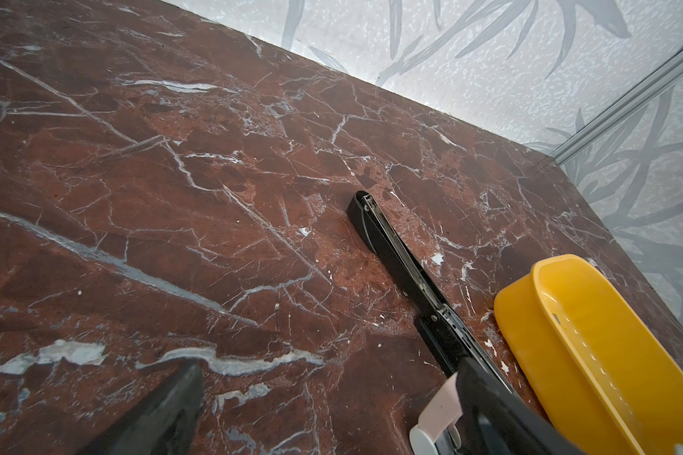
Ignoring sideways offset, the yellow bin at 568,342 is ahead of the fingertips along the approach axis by 10.0 cm.
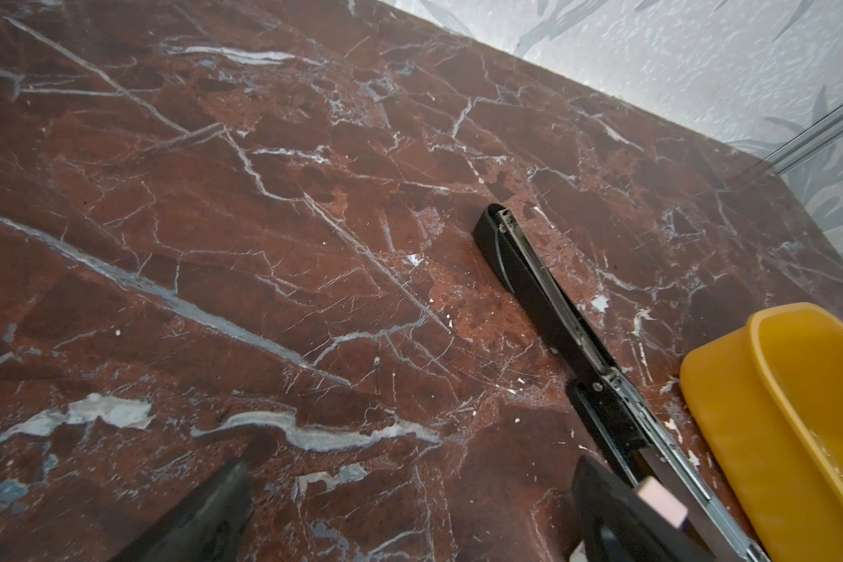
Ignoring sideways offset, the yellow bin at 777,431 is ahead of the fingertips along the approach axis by 8.8 cm.
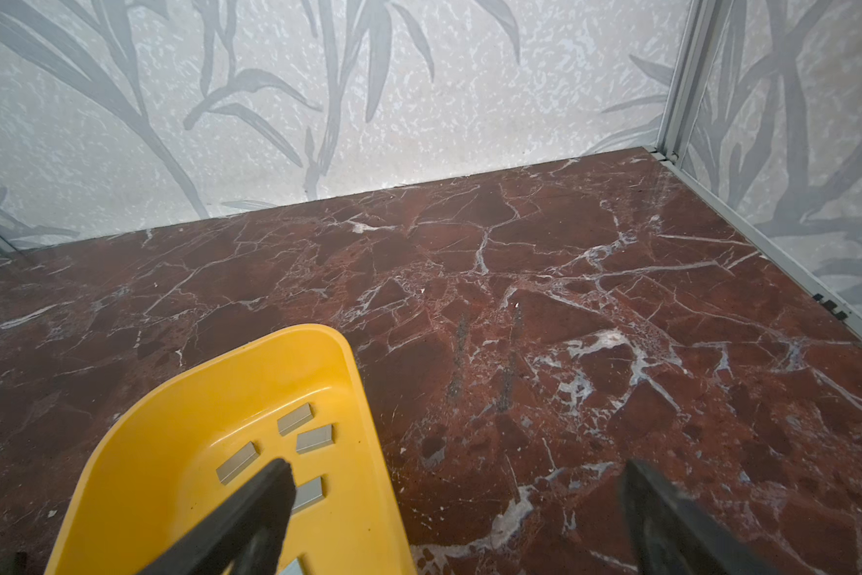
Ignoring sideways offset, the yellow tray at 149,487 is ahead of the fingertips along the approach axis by 8.2 cm.
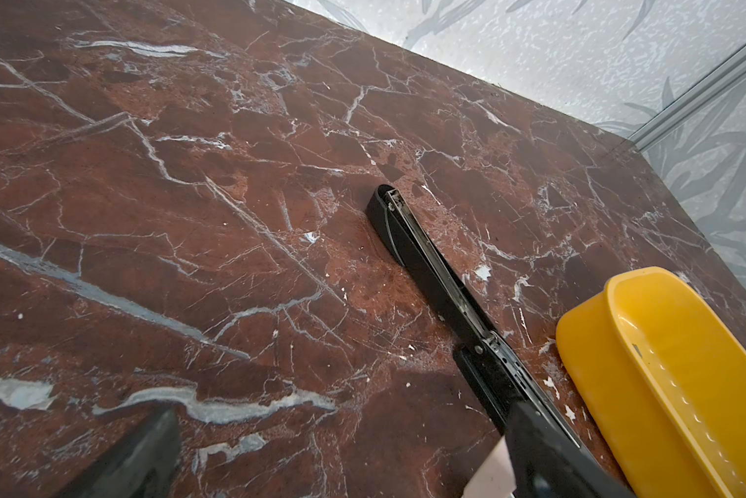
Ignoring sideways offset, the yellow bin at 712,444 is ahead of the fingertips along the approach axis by 13.4 cm.
